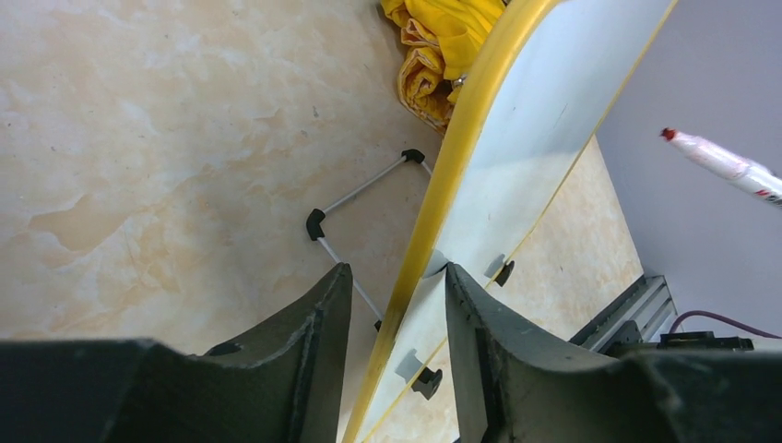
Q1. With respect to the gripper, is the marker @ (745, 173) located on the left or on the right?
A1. right

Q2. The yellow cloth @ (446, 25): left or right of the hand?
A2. right

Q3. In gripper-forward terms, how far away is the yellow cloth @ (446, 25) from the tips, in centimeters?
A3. approx. 32.6 cm

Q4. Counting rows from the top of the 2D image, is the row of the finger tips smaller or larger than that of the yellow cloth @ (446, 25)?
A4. larger

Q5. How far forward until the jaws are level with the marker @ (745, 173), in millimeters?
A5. approx. 20 mm

